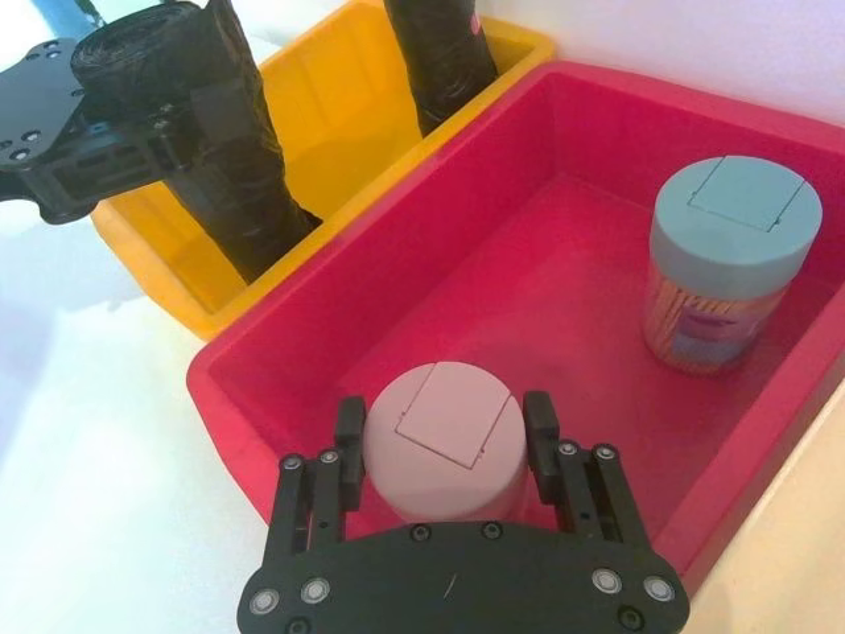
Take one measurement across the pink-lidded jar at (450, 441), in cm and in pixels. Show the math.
Real span ≈ 4.8 cm
Endpoints: (365, 441), (526, 441)
Span in pixels = 526 − 365 = 161 px
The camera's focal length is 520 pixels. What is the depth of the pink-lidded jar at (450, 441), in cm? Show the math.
Distance from the camera = focal length × real span ÷ span in pixels = 520 × 4.8 ÷ 161 = 15.5 cm
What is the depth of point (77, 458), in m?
0.29
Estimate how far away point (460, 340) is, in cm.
26.9
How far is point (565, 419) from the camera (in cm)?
23.1
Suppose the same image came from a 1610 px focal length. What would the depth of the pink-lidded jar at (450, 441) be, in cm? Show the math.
Distance from the camera = focal length × real span ÷ span in pixels = 1610 × 4.8 ÷ 161 = 48.0 cm
